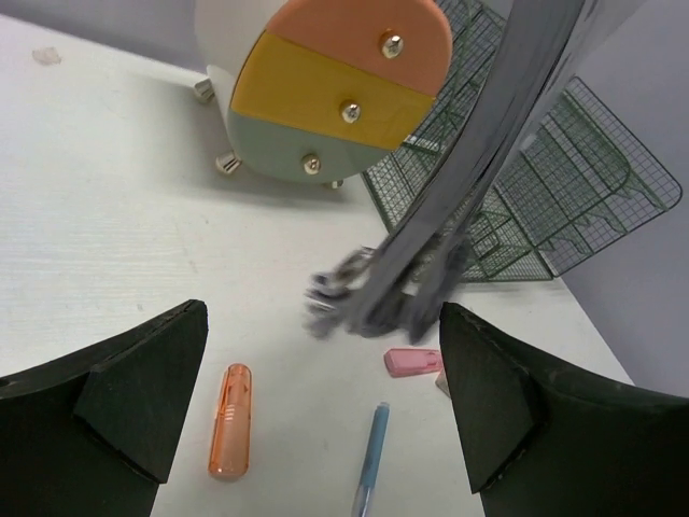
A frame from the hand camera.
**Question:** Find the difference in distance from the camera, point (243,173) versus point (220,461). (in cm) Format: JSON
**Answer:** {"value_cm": 20.4}

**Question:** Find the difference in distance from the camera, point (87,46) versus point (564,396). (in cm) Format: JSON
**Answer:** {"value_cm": 41.2}

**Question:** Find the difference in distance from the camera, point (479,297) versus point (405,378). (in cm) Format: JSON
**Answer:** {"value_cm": 17.3}

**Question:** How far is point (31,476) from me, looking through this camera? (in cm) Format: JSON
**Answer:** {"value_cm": 6.7}

